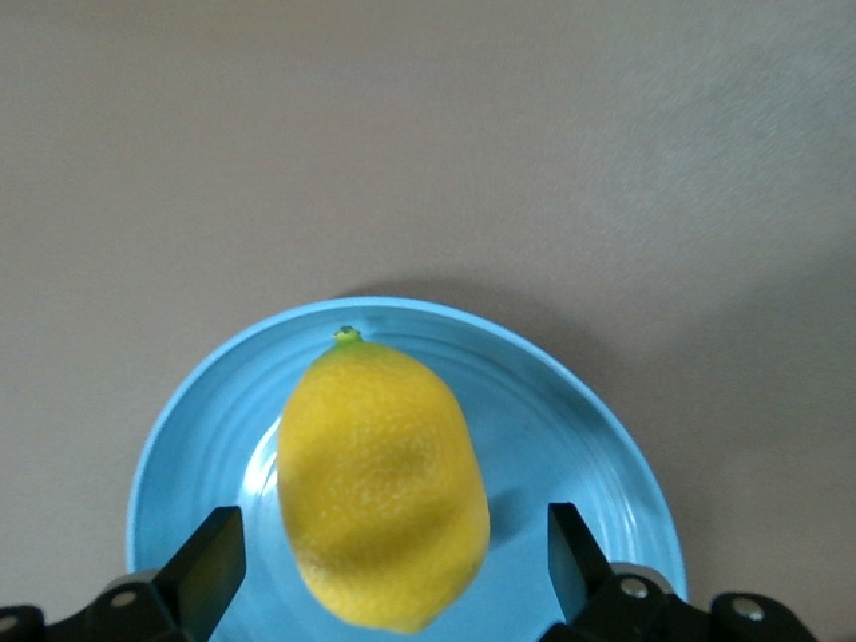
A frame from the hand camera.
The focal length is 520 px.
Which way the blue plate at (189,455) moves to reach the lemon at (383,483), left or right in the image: right.
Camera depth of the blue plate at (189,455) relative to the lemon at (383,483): farther.
